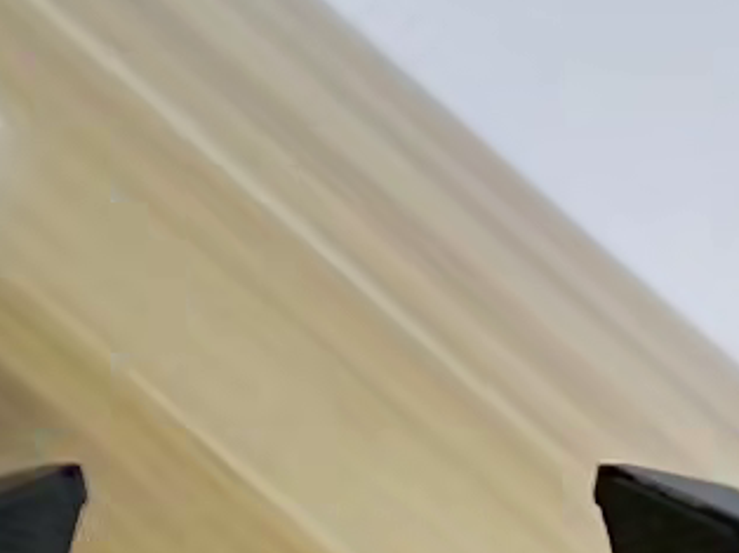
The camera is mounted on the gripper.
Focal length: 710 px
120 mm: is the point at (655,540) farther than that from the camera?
no
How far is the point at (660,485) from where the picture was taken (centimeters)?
approximately 8.6 cm
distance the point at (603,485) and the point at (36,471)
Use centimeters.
approximately 7.5 cm
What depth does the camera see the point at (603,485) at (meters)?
approximately 0.098 m
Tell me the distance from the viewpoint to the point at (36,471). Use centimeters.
approximately 8.5 cm
